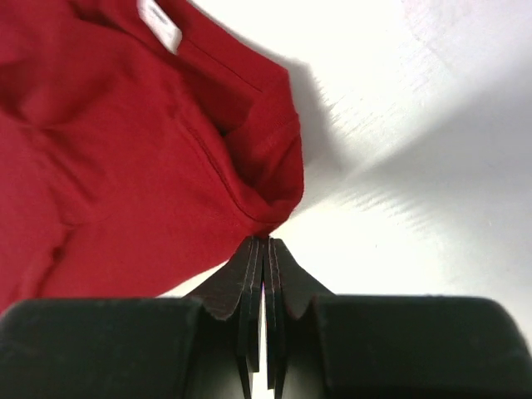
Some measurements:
Q: Assuming x increases rightward, does the red cloth @ column 146, row 157 have a larger x-coordinate than the image's centre pixel?
A: No.
Q: If the camera turned away from the red cloth @ column 146, row 157 by mistake, from which edge of the view would the red cloth @ column 146, row 157 leave, right or left?
A: Left.
